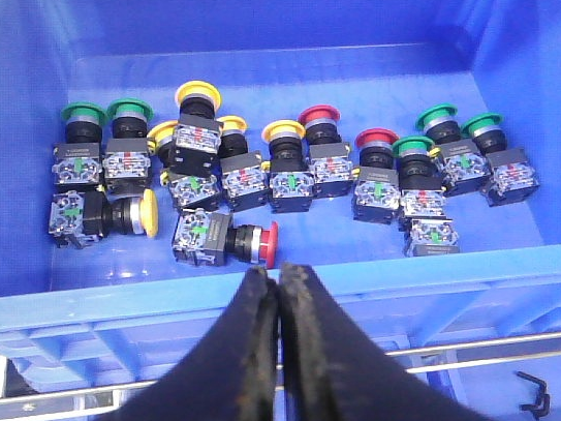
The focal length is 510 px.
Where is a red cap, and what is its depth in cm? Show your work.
Pixel: (373, 134)
Edge pixels: (356, 140), (396, 133)
Size in the image = √((396 - 356)² + (140 - 133)²) = 41 px
Physical size ≈ 3.4 cm
Depth = focal length · physical size / size in the image = 510 · 3.4 / 41 = 42.3 cm
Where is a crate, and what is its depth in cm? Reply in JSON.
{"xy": [380, 39], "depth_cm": 52.8}
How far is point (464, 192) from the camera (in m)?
0.442
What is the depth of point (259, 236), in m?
0.380
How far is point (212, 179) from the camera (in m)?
0.406
